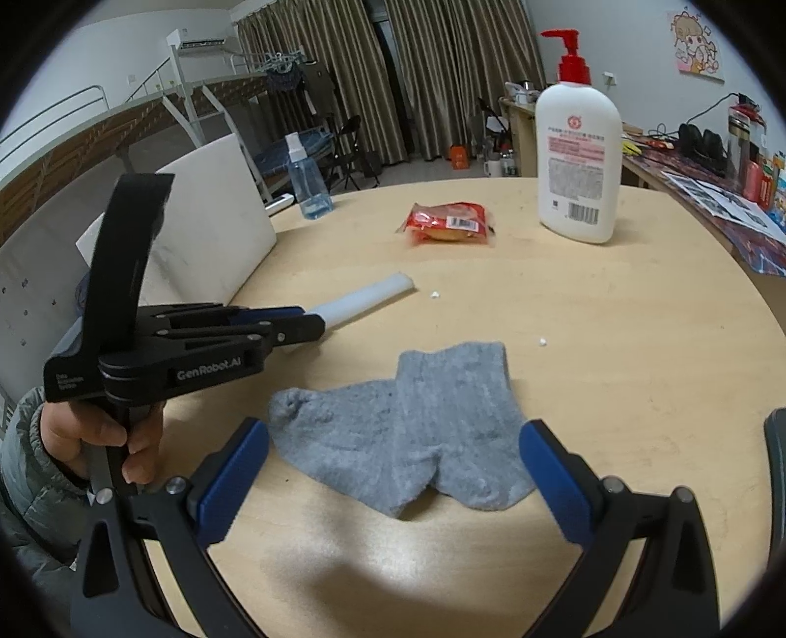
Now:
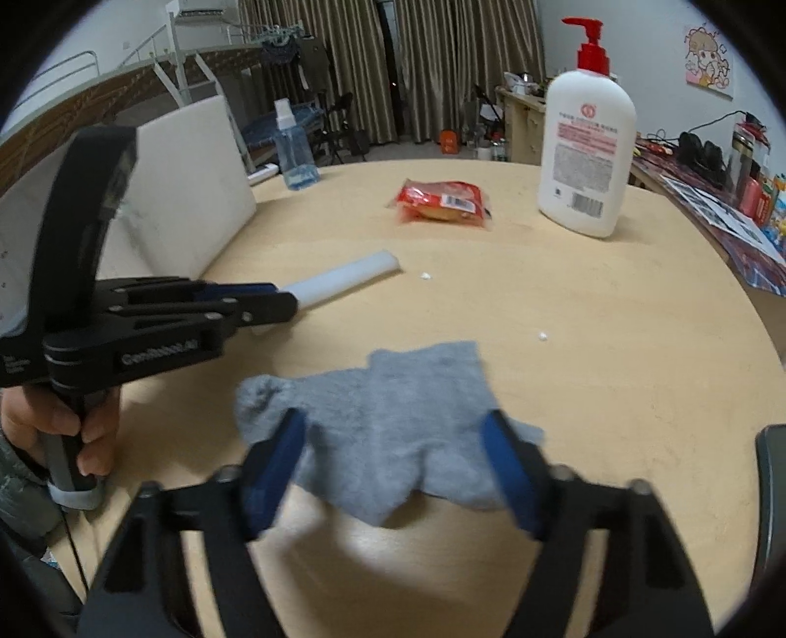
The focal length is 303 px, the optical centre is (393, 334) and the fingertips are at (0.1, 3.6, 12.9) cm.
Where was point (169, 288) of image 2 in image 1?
[206, 313]
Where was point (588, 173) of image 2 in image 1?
[580, 183]
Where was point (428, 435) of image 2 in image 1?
[445, 440]
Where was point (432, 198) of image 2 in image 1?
[438, 221]
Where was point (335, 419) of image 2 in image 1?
[357, 424]
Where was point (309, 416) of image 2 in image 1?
[333, 422]
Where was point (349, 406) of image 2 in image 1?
[369, 412]
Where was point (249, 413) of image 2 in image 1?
[280, 421]
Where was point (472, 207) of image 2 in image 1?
[475, 226]
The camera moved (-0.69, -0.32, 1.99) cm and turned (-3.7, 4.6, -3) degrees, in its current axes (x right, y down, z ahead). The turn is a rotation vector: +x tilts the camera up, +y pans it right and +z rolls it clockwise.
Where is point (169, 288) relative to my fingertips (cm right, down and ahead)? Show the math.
In image 1: (206, 313)
Lens distortion: too large to triangulate
Depth ≈ 14.4 cm
Right of the camera ≈ -13.5 cm
Down from the camera ≈ -2.8 cm
From the fingertips = (right, down, depth) - fingertips = (-13.5, -2.8, 14.4) - (0.1, 3.6, 12.9) = (-13.6, -6.4, 1.5) cm
Is that point where the fingertips would close? no
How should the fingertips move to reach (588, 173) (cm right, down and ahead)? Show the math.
In image 1: (580, 183)
Lens distortion: too large to triangulate
Depth ≈ 17.5 cm
Right of the camera ≈ 15.3 cm
Down from the camera ≈ -12.6 cm
From the fingertips = (right, down, depth) - fingertips = (15.3, -12.6, 17.5) - (0.1, 3.6, 12.9) = (15.2, -16.2, 4.6) cm
Is that point where the fingertips would close? no
